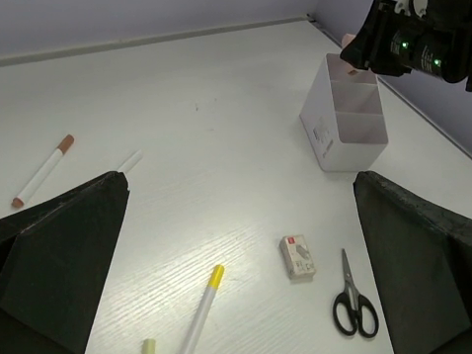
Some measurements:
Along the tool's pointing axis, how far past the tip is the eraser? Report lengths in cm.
Approx. 11.2 cm.

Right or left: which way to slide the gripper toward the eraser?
Right.

